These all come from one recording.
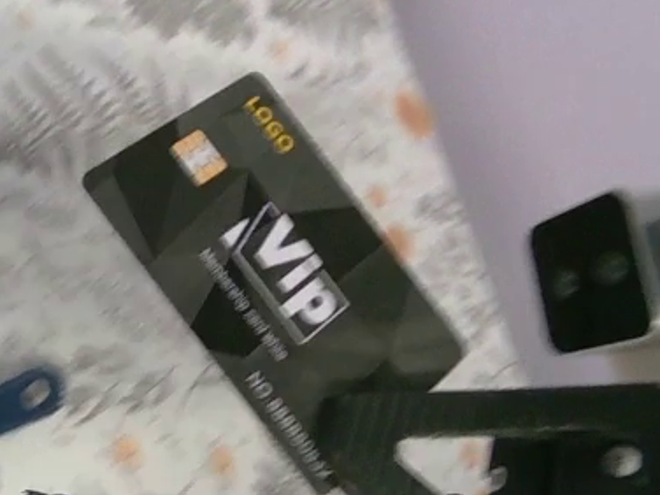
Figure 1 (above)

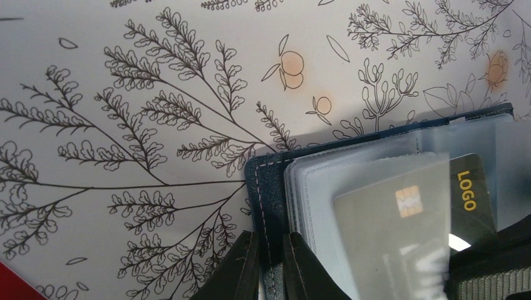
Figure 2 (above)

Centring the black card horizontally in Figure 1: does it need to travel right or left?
right
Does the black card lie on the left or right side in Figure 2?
right
